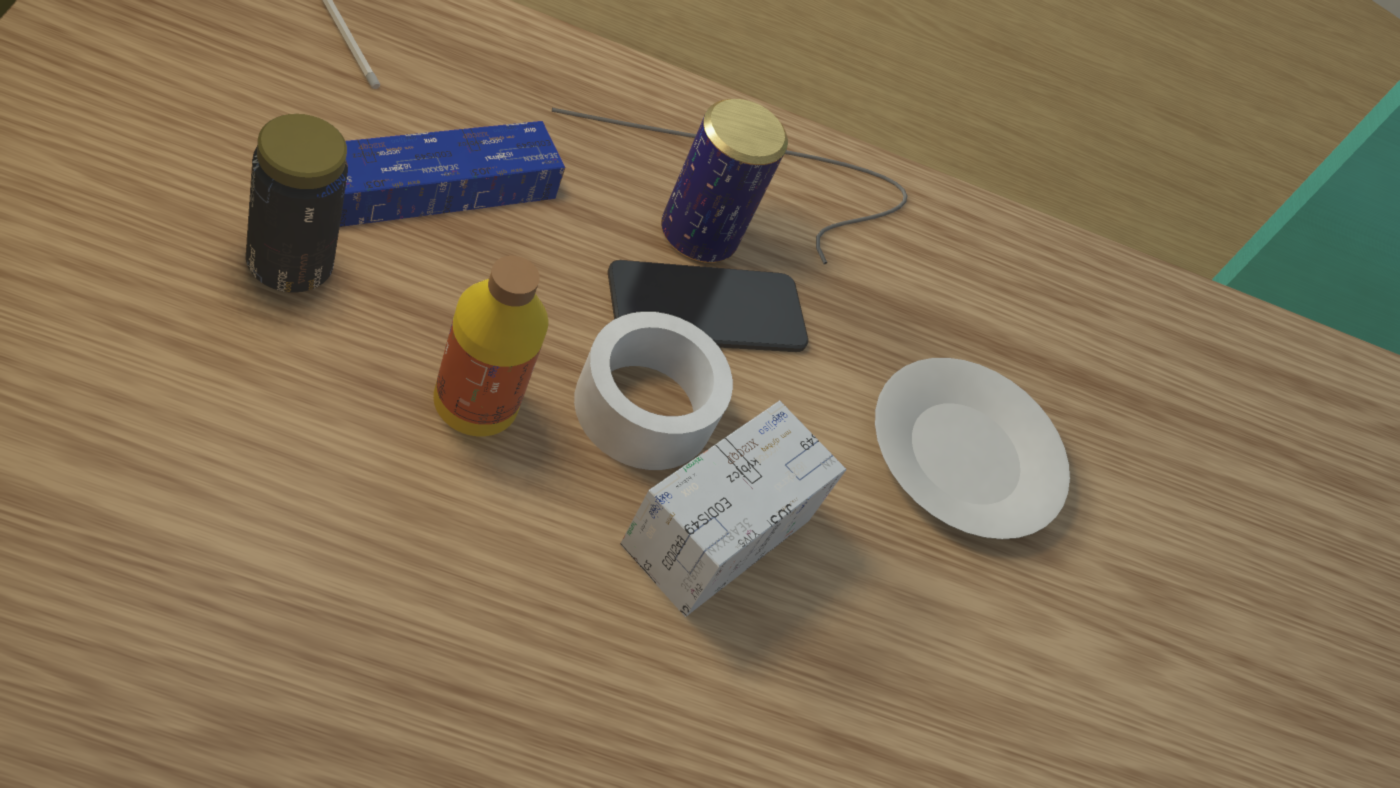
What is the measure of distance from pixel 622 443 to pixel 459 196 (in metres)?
0.24

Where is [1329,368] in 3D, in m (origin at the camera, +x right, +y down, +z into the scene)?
(0.575, -0.023, 1.265)

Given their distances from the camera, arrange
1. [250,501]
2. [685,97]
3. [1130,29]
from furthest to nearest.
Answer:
[1130,29] → [685,97] → [250,501]

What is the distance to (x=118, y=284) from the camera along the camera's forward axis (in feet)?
3.05

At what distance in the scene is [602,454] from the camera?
3.180ft

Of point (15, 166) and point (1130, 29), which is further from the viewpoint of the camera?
point (1130, 29)

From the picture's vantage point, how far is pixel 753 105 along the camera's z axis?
40.94 inches

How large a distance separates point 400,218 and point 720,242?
0.801ft

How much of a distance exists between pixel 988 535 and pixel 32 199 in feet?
2.33

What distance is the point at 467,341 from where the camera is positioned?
87.3cm

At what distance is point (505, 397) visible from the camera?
3.000 feet

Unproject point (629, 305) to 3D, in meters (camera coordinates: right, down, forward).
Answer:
(-0.053, -0.067, 1.043)

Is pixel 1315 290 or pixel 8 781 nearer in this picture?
pixel 8 781

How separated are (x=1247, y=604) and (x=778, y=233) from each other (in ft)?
1.55

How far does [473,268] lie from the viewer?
102.8cm

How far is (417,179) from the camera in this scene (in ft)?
3.32

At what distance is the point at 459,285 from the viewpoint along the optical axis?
39.97 inches

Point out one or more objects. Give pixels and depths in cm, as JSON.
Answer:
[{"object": "jar", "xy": [295, 202], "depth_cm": 88.6}]
